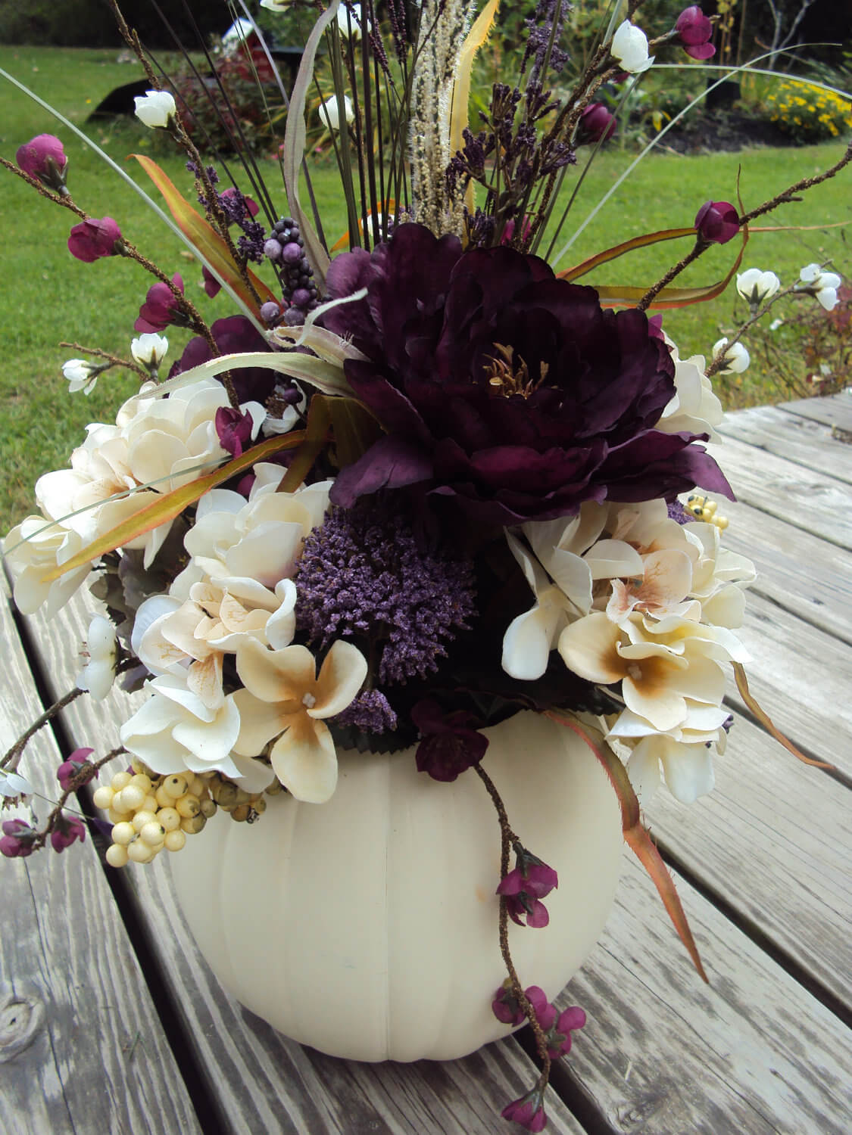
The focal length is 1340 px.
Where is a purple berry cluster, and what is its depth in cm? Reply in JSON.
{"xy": [292, 269], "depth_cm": 59.7}
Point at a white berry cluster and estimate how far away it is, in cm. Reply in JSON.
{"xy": [152, 814], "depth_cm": 56.1}
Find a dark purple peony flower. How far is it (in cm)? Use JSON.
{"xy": [504, 385], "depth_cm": 55.9}
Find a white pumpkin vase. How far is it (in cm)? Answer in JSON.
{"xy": [404, 896], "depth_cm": 60.4}
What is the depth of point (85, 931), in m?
0.761
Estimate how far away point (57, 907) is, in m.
0.777
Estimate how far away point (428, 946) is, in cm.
60.9
